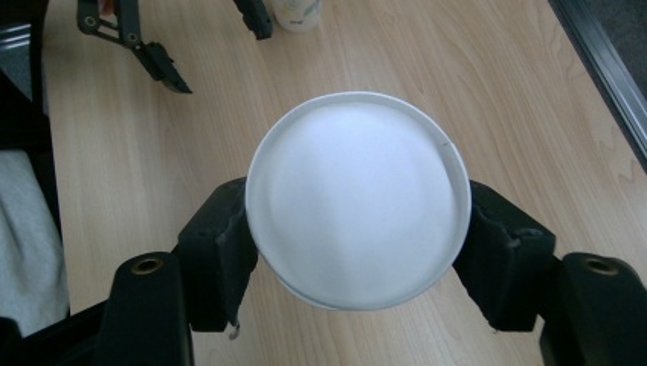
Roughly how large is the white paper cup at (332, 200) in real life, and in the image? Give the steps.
True size: about 5.5 cm
Edges: (246, 200), (470, 200)
Size in pixels = 470 - 246 = 224 px
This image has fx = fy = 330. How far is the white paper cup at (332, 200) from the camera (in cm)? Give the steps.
Depth = focal length * true size / size in pixels = 330 * 5.5 / 224 = 8.1 cm
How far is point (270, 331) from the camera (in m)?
0.31
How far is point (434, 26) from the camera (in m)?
0.39
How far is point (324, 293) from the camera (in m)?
0.08
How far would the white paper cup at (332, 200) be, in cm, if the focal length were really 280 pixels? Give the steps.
Depth = focal length * true size / size in pixels = 280 * 5.5 / 224 = 6.9 cm
